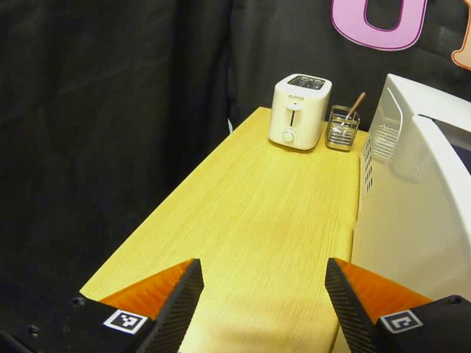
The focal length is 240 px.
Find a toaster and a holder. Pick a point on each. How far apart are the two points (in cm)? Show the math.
Toaster: pixel (299, 111), depth ≈ 52.5 cm
Holder: pixel (342, 129), depth ≈ 60.8 cm
Gap across the image ≈ 13.3 cm
Depth gap = 60.8 − 52.5 = 8.3 cm
Straight-line distance = √(gap across the image² + depth gap²) = √(13.3² + 8.3²) = 15.7 cm
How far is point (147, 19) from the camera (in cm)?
37.2
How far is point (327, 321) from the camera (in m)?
0.237
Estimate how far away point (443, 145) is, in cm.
19.3
